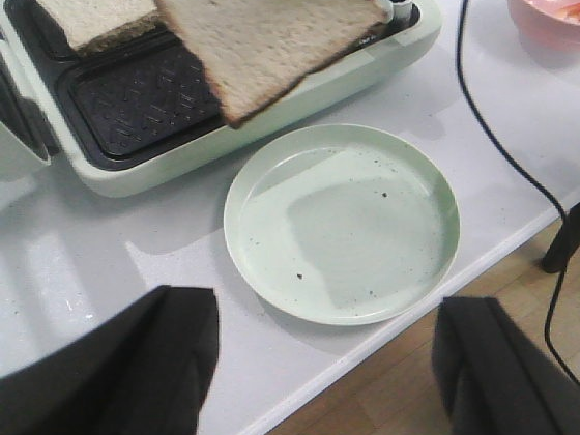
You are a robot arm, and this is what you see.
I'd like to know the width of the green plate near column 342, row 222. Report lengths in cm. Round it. 18
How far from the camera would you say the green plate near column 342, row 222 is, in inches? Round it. 16
